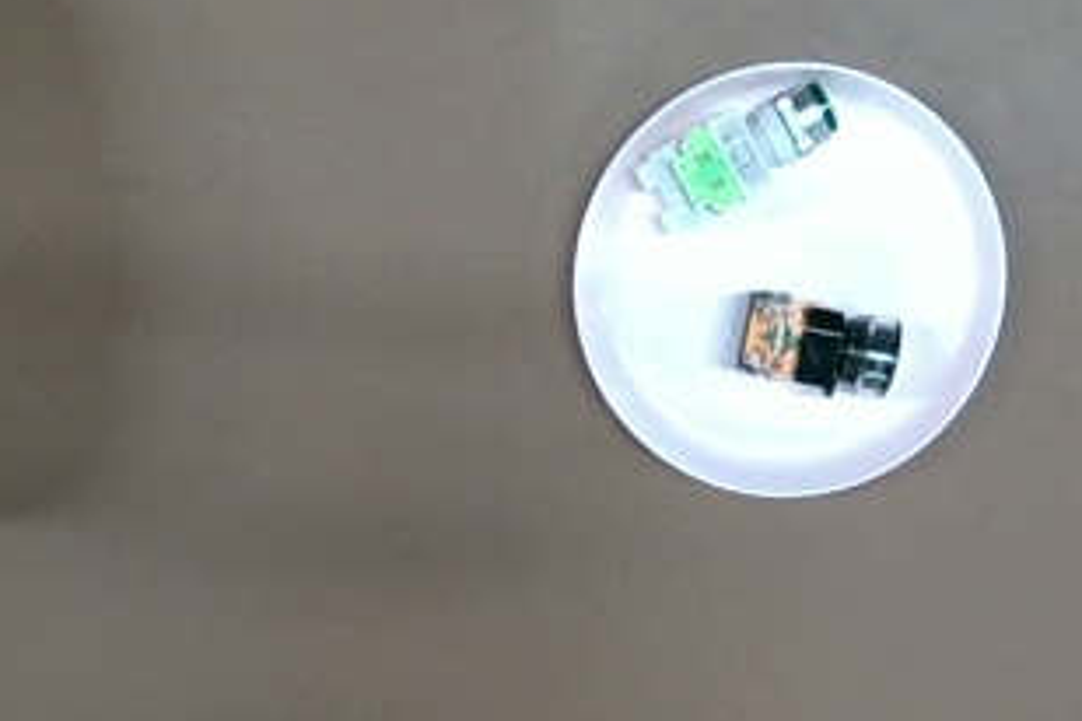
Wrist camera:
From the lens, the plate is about 58.2 centimeters away.
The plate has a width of 18.5 centimeters.
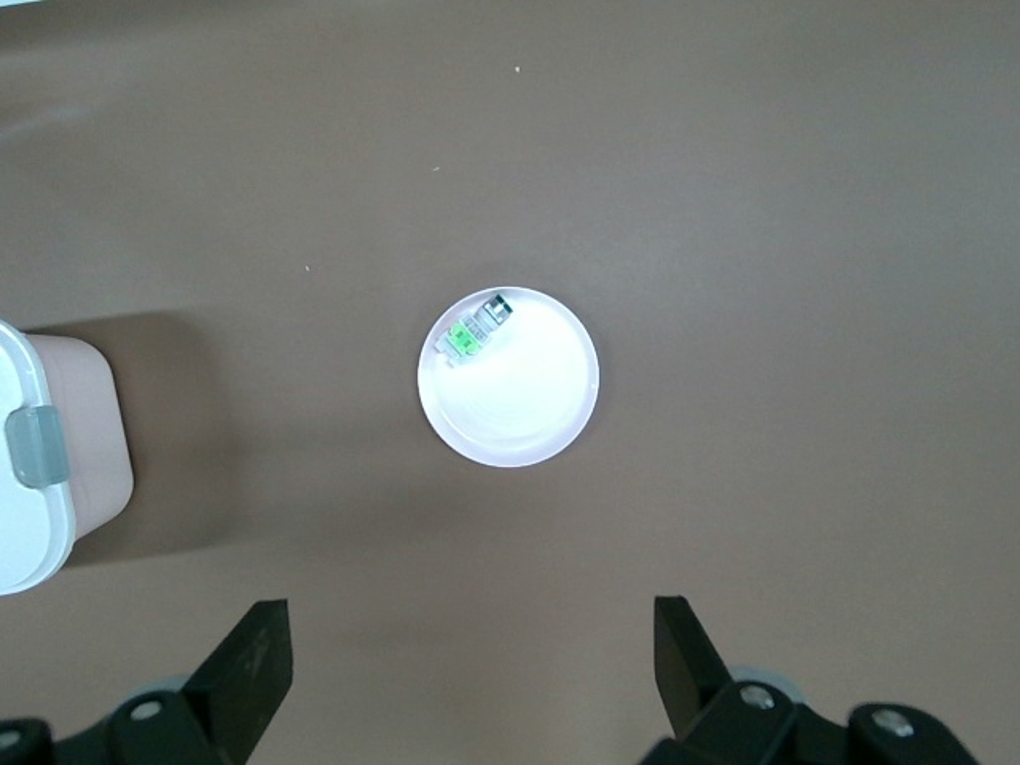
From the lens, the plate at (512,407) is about 64.4 centimeters away.
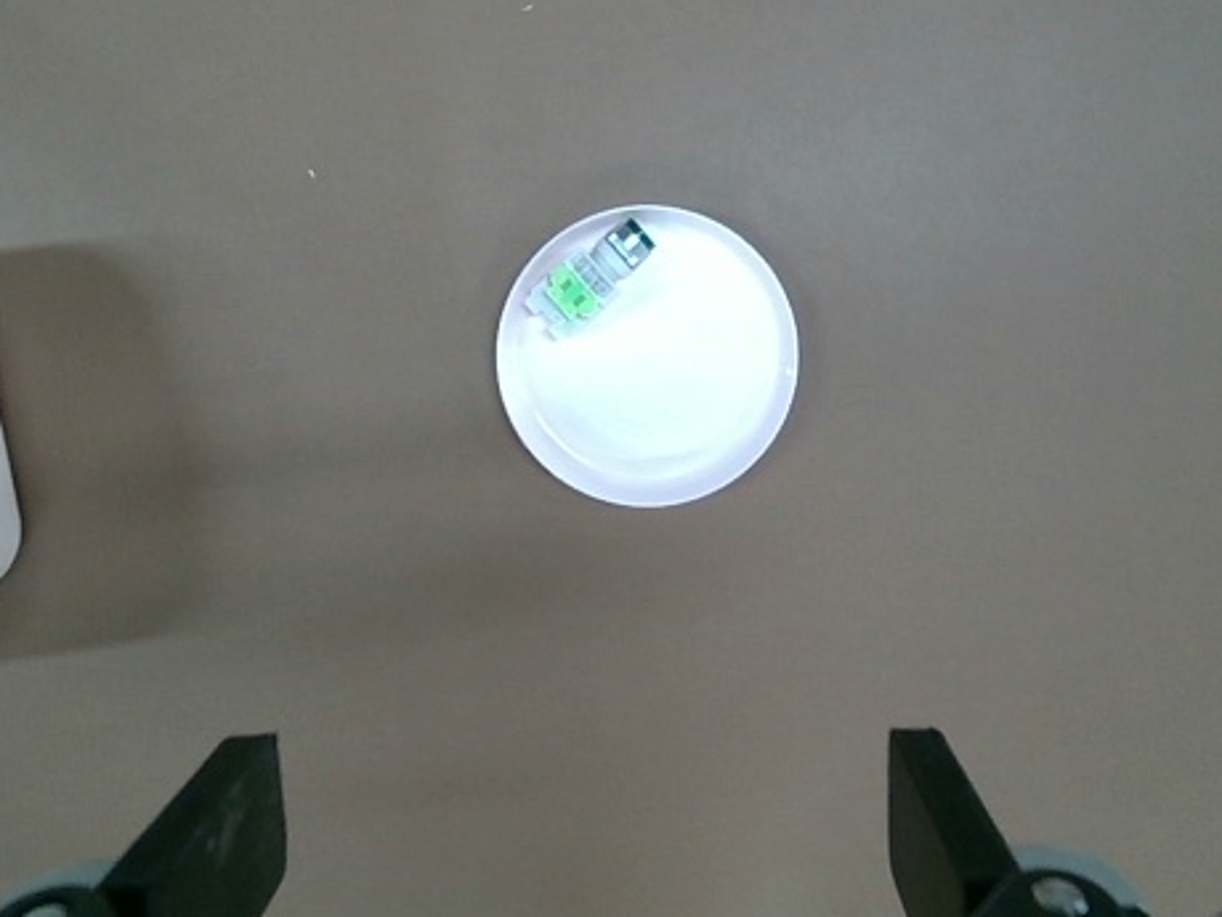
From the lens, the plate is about 64.4 centimeters away.
